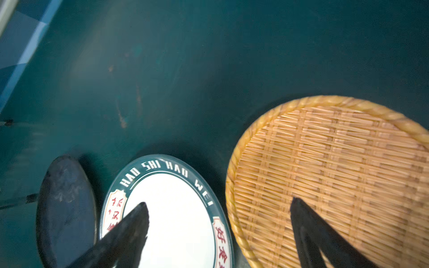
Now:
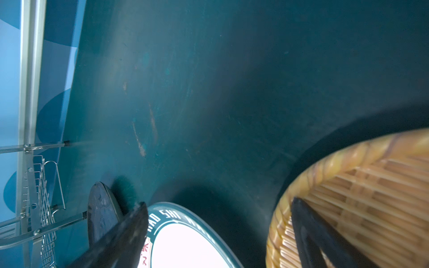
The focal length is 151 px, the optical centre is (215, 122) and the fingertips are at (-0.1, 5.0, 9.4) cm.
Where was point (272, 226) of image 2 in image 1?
[230, 167]
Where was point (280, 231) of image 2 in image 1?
[234, 168]
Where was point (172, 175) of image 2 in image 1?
[152, 140]
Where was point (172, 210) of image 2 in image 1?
[154, 160]
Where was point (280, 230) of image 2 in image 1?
[234, 168]
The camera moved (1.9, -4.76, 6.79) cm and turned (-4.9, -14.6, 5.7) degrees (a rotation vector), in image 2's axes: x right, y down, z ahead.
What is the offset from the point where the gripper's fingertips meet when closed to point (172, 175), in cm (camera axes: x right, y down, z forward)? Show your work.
In image 1: (152, 140)
Lens distortion: small
Corrected for the turn = (152, 140) rotated by (4.9, 14.6, -5.7) degrees = (195, 130)
Parallax in y = 130 - 175 = -45 px
Pixels from centre = 130 - 122 = 8 px
Depth = (focal length × move down - pixels from centre × move ahead) / parallax = (151 × (-4.76) - 8 × 6.79) / (-45) = (-718.76 - 54.32) / (-45) = -773.08 / (-45) = 17.2 cm
Right of the camera ≈ -5.0 cm
Down from the camera ≈ 5.7 cm
From the fingertips = (right, down, depth) - fingertips = (-5.0, 5.7, 17.2) - (-0.1, 5.0, 9.4) = (-4.9, 0.7, 7.8) cm
If I closed now, would that point be between the fingertips? no
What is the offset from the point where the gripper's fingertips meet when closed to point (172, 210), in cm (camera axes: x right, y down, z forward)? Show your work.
In image 1: (154, 160)
Lens distortion: small
Corrected for the turn = (154, 160) rotated by (4.9, 14.6, -5.7) degrees = (199, 148)
Parallax in y = 148 - 210 = -62 px
Pixels from centre = 148 - 122 = 26 px
Depth = (focal length × move down - pixels from centre × move ahead) / parallax = (151 × (-4.76) - 26 × 6.79) / (-62) = (-718.76 - 176.54) / (-62) = -895.3 / (-62) = 14.4 cm
Right of the camera ≈ -4.2 cm
Down from the camera ≈ 7.8 cm
From the fingertips = (right, down, depth) - fingertips = (-4.2, 7.8, 14.4) - (-0.1, 5.0, 9.4) = (-4.1, 2.8, 5.0) cm
If I closed now, would that point be between the fingertips? no
